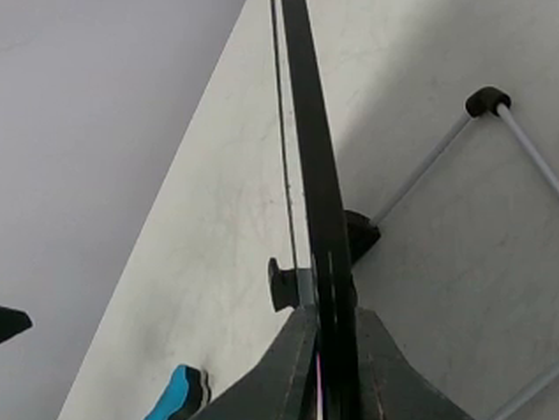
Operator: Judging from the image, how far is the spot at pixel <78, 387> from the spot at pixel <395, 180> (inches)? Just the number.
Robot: 21.3
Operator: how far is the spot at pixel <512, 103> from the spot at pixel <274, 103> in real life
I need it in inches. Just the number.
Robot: 12.2
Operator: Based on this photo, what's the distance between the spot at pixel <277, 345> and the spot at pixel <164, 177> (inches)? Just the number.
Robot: 29.9
